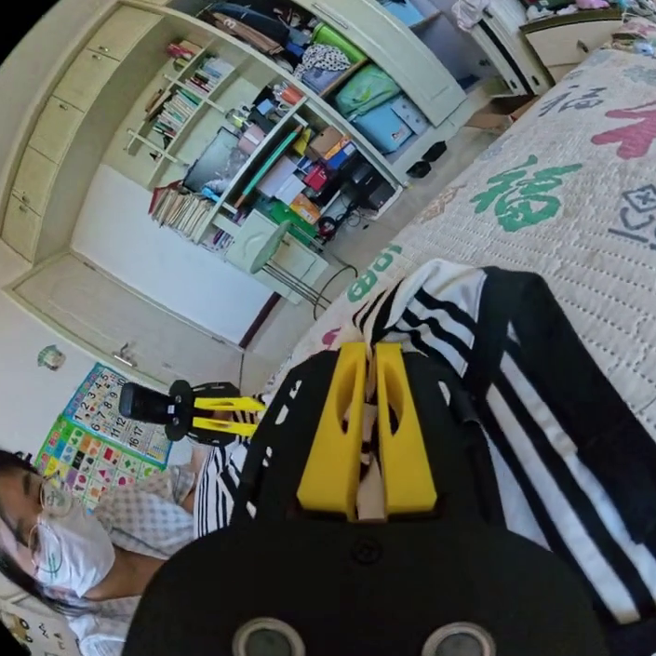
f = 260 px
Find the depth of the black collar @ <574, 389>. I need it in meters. 0.08 m
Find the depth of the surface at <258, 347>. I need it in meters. 2.41 m
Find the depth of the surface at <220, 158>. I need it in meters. 1.69 m
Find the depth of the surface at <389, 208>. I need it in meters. 1.61 m
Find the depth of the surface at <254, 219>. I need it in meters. 1.65 m
